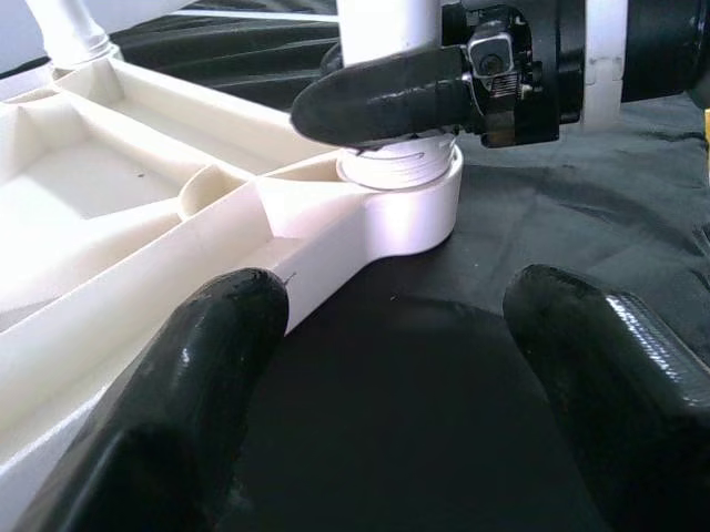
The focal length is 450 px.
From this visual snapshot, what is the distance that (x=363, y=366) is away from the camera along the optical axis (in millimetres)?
168

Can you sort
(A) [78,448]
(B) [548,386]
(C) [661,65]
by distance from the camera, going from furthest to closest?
(C) [661,65] → (B) [548,386] → (A) [78,448]

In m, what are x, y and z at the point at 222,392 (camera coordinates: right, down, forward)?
(-0.020, 0.018, 0.066)

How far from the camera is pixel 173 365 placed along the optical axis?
0.062 m

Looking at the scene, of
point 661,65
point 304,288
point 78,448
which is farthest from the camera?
point 304,288

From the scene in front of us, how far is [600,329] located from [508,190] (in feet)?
0.582

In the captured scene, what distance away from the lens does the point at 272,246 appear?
19.8 cm

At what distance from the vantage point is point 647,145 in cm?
25.0

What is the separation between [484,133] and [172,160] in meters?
0.159

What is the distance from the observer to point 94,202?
0.250 meters

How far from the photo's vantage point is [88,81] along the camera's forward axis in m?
0.338

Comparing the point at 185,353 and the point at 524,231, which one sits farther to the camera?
the point at 524,231

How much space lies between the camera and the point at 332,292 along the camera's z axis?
0.191 m

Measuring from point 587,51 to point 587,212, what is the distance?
10.1cm

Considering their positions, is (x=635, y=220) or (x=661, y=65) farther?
(x=635, y=220)

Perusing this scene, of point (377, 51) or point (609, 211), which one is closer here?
point (377, 51)

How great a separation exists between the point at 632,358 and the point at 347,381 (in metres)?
0.113

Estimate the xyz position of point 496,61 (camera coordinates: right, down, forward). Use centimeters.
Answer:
(3.9, -6.0, 13.1)

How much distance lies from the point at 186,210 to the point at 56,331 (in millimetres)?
63

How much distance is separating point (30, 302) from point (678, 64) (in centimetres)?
24.3

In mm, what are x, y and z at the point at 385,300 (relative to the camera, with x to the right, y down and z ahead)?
(10, 14, 191)

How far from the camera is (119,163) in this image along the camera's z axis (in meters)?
0.277

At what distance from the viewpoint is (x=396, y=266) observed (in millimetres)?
205
